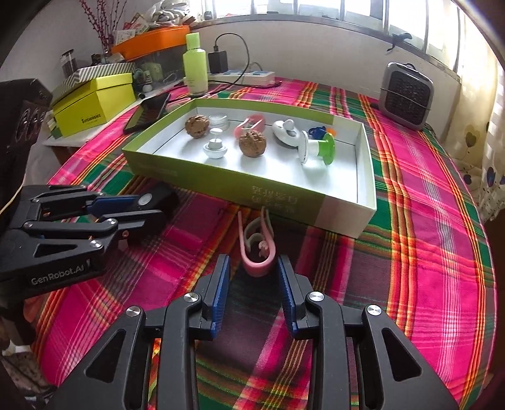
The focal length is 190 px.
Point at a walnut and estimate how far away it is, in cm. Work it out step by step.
Pixel: (253, 143)
Edge pixels: (241, 151), (264, 136)
Span in pixels = sqrt((264 - 241)^2 + (151 - 136)^2) = 27 px
Actual span: about 2.8 cm
Depth = focal length * actual span / span in pixels = 190 * 2.8 / 27 = 19.7 cm
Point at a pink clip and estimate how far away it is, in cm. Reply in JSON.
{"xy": [256, 269], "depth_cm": 11.4}
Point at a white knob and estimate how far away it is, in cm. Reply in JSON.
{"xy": [288, 124], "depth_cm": 19.8}
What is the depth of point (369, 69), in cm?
38.0
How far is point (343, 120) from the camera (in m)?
0.198
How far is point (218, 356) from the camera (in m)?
0.090
